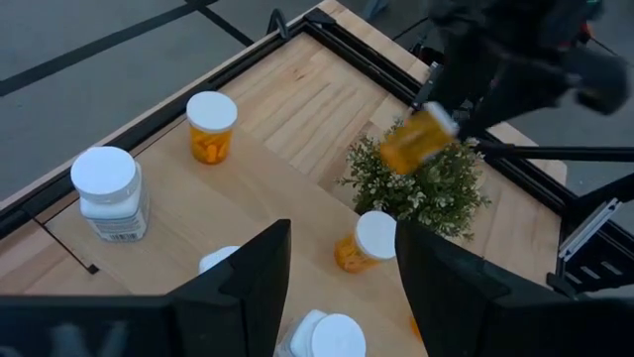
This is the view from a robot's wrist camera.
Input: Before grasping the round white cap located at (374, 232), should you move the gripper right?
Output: yes
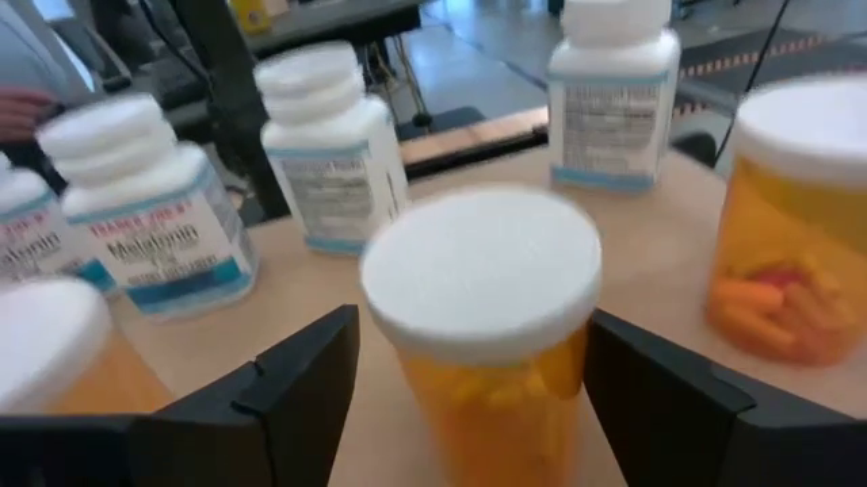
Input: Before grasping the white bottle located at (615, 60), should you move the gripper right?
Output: yes
